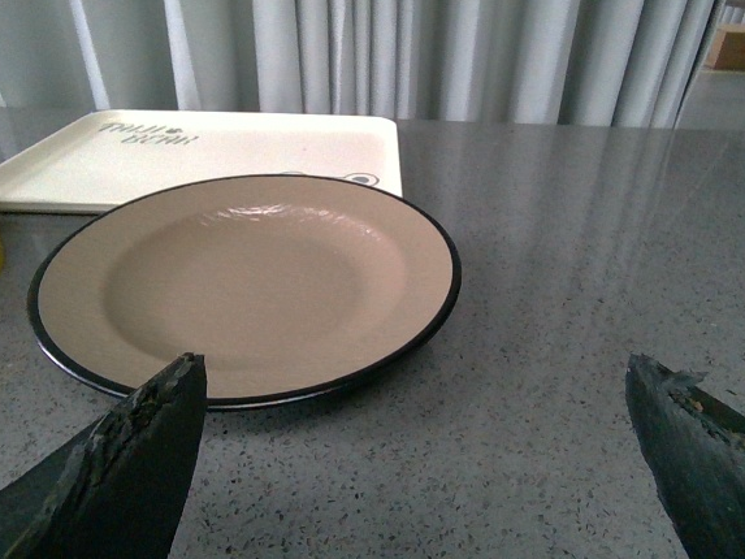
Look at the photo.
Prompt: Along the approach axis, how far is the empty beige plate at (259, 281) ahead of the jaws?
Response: Around 7.7 in.

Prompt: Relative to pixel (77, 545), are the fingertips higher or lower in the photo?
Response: Higher.

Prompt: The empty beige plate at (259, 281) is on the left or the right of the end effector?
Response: Left.

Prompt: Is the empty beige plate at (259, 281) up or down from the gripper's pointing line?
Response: Down.

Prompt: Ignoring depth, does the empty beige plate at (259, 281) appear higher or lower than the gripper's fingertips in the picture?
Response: Higher.

